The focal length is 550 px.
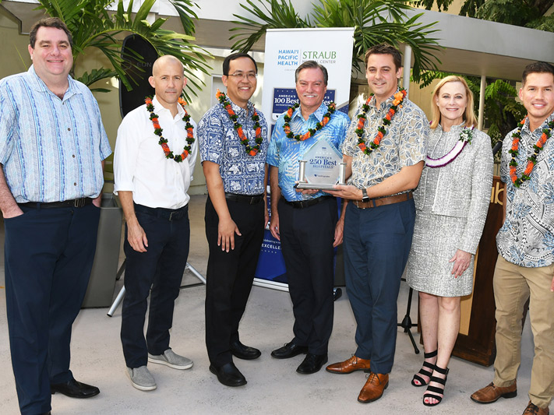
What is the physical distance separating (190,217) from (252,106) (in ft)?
19.6

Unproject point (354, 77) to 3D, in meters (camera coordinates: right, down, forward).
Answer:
(1.14, -1.90, 8.09)

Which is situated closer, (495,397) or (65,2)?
(495,397)

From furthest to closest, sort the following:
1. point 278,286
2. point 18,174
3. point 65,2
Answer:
1. point 278,286
2. point 65,2
3. point 18,174

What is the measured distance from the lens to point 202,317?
14.1 ft

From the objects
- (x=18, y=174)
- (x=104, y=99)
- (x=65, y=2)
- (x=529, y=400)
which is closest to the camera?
(x=18, y=174)

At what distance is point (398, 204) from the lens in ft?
9.54

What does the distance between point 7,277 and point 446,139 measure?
2.28m

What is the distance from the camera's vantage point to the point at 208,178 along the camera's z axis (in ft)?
9.71

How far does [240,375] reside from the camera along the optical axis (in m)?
3.14

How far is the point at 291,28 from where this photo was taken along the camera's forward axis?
505 centimetres

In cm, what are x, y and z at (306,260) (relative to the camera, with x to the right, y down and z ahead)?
(18, 32, 331)

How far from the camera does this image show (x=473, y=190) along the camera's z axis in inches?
111

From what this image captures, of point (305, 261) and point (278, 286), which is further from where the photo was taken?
point (278, 286)

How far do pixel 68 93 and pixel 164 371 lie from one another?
1686 mm

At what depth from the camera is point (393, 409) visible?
2.91 meters

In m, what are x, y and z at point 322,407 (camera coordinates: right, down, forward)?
(0.24, 1.05, 2.91)

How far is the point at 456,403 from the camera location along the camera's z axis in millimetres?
3001

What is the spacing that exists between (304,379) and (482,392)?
99cm

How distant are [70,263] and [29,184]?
46 cm

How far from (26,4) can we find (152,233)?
3.38 metres

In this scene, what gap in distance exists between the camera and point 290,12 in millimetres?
5346

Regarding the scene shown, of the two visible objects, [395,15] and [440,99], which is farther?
[395,15]
